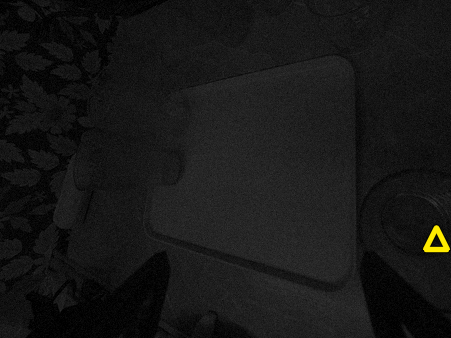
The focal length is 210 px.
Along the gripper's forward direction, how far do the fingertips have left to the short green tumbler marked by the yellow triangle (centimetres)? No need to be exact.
That'd be 8 cm.

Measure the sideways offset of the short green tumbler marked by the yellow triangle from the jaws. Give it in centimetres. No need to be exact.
Approximately 17 cm to the right.

